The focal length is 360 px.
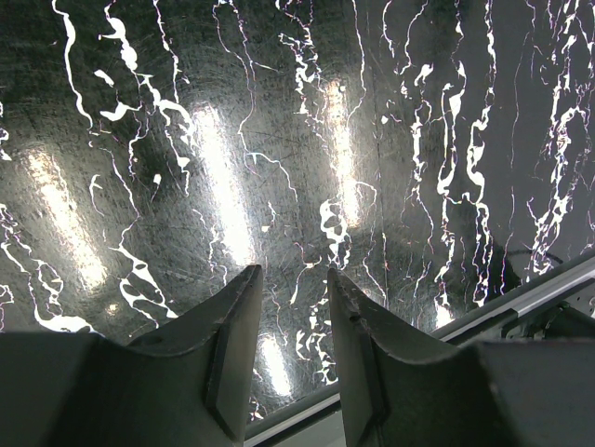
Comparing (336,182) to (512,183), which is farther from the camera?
(512,183)

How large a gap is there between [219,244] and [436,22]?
254mm

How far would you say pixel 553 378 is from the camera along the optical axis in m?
0.03

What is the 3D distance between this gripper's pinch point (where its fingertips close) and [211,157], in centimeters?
14.2

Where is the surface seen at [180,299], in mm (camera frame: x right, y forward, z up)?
(-93, 283, -57)

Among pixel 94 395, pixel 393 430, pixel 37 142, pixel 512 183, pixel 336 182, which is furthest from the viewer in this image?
pixel 512 183

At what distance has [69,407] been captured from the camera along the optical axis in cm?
3.4

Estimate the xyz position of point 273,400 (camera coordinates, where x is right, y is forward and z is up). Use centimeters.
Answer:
(-2.5, 35.9, -17.3)

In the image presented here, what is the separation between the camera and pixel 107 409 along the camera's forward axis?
41 millimetres

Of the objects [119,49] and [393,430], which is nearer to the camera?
[393,430]

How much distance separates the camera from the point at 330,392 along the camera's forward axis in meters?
0.39

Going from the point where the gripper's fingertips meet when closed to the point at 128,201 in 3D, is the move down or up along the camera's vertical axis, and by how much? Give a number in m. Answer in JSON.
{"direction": "up", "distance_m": 0.037}

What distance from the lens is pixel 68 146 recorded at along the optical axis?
22.0cm

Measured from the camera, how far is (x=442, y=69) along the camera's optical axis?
1.034 feet

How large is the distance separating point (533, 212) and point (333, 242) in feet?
0.91

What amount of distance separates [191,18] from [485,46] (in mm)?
261

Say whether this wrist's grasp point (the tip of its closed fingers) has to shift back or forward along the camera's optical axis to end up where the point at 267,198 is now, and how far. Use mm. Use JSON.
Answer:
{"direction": "forward", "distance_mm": 137}

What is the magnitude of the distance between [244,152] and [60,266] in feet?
0.48

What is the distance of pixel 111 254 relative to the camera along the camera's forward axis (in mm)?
251

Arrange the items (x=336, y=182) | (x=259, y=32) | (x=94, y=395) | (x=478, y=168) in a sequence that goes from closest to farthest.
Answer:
(x=94, y=395), (x=259, y=32), (x=336, y=182), (x=478, y=168)

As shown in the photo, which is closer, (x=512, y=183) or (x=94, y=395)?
(x=94, y=395)

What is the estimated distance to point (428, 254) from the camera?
383mm

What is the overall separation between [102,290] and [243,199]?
0.12 meters

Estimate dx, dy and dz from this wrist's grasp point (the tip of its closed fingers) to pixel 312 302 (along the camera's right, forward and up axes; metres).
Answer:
(0.015, 0.189, -0.051)

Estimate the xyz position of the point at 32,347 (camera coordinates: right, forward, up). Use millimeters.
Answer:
(-25, 33, -11)

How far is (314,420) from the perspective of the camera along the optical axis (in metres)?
0.40

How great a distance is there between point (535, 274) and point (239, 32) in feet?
1.55
